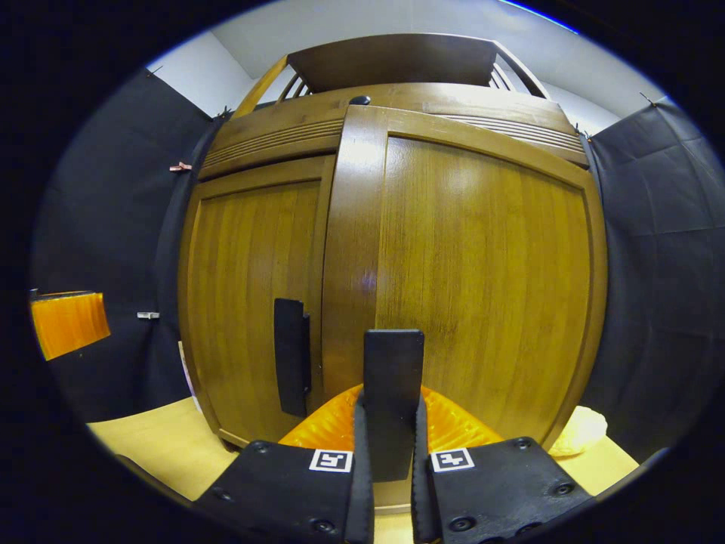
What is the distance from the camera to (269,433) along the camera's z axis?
0.260 m

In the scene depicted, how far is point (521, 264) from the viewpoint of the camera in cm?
16.4

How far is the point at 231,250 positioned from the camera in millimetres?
273

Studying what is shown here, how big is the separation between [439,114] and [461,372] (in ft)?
1.020

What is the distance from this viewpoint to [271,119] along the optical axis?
284mm

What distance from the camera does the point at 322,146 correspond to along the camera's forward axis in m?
0.251

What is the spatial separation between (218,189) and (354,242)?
0.262 meters

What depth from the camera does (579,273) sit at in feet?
0.533

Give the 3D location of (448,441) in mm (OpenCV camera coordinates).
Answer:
(32, 77, 70)

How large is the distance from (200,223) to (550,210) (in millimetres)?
424

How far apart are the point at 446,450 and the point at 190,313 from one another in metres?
0.362

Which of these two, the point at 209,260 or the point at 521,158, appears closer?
the point at 521,158

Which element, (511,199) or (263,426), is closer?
(511,199)

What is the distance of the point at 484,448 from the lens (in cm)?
5.6

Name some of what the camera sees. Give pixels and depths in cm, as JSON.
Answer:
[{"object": "black handle", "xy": [394, 400], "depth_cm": 10.6}]

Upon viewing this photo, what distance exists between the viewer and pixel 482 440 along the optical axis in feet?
0.215

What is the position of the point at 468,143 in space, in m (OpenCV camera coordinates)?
(0.086, -0.126, 0.164)

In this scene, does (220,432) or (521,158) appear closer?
(521,158)
